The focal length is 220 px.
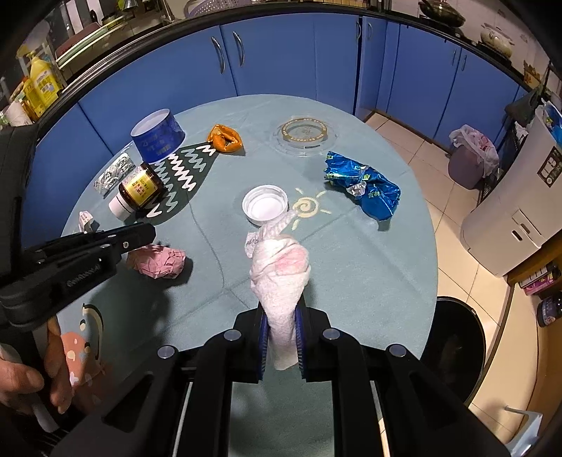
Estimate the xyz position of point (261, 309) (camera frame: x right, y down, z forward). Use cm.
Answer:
(-0.9, 3.4, 9.8)

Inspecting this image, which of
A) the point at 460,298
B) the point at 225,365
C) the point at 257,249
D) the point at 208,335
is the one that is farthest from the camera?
the point at 460,298

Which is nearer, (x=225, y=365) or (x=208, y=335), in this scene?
(x=225, y=365)

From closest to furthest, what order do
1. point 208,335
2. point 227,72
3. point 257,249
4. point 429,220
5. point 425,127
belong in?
point 257,249 < point 208,335 < point 429,220 < point 227,72 < point 425,127

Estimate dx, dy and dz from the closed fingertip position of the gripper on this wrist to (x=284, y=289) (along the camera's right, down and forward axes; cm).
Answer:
(0.1, -1.2, -2.7)

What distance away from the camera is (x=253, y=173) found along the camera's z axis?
8.88 inches

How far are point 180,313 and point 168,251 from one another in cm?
5.3

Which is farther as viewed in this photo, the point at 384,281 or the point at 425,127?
the point at 425,127

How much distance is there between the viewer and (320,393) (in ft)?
0.392

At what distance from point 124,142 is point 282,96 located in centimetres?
36.6

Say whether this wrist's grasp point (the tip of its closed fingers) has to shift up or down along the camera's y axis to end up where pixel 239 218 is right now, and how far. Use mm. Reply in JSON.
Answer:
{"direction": "up", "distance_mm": 55}

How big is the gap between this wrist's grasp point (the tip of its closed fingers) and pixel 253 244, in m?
0.042

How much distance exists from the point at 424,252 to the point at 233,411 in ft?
0.660

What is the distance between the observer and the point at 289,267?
0.108 metres

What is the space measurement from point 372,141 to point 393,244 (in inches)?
5.75

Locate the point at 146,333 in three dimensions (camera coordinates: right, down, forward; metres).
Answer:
(-0.119, 0.084, 0.150)

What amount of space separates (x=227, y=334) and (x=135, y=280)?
0.159 m

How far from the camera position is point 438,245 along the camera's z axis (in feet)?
2.534

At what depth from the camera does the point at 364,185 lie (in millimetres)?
178

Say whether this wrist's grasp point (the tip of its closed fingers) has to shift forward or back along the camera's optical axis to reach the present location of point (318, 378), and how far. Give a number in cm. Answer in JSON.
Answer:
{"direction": "back", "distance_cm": 6.4}

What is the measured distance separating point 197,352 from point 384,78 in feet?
5.171

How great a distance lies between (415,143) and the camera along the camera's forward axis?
1089 millimetres

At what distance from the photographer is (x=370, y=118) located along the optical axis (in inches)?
48.48

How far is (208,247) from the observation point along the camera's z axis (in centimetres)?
18.6

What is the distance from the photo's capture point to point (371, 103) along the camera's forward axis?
1.126 meters

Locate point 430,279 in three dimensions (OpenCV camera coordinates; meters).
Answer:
(0.126, 0.034, 0.148)

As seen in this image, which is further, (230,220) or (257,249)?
(230,220)
